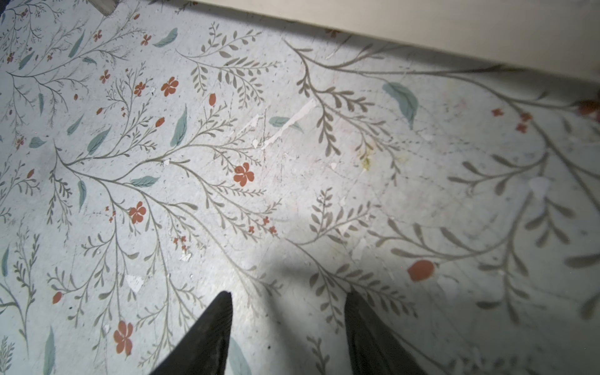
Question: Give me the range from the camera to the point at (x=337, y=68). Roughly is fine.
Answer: Around 125 mm.

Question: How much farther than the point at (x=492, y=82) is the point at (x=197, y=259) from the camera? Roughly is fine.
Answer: Around 31 mm.

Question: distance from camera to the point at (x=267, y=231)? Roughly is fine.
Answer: Around 117 mm.

